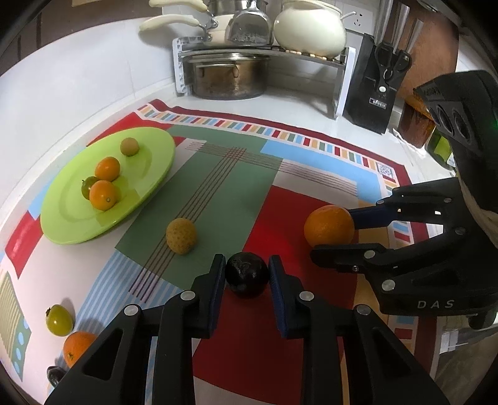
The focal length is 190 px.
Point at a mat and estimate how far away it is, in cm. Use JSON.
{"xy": [290, 226], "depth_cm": 16.8}
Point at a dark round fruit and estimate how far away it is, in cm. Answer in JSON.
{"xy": [246, 275], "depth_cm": 10.8}
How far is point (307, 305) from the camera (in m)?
0.07
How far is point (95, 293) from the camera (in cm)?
11.6
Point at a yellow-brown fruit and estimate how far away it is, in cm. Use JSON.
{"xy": [181, 236], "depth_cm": 13.6}
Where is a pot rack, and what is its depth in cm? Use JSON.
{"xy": [248, 50], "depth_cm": 28.3}
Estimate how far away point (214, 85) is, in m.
0.35
